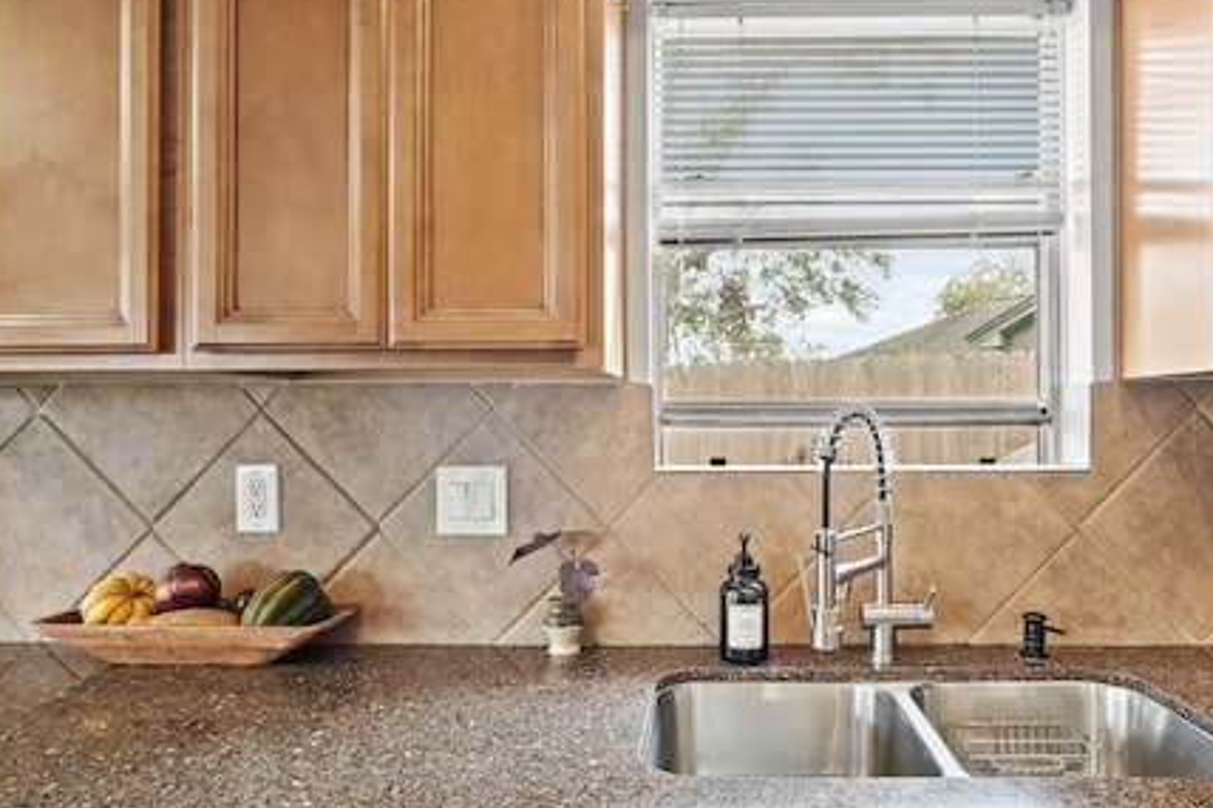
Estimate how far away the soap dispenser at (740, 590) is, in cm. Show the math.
Opposite edges: (743, 531), (743, 665)
Real size ~ 22.3 cm
Apparent size = 665 - 531 = 134 px
Focal length ~ 1000 px
Depth = focal length * real size / apparent size = 1000 * 22.3 / 134 = 166.4 cm
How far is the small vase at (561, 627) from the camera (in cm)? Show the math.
Opposite edges: (559, 596), (559, 658)
Real size ~ 10.6 cm
Apparent size = 658 - 596 = 62 px
Depth = focal length * real size / apparent size = 1000 * 10.6 / 62 = 171.0 cm
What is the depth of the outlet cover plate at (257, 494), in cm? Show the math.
Opposite edges: (256, 463), (258, 534)
Real size ~ 12.9 cm
Apparent size = sqrt((258 - 256)**2 + (534 - 463)**2) = 71 px
Depth = focal length * real size / apparent size = 1000 * 12.9 / 71 = 181.7 cm
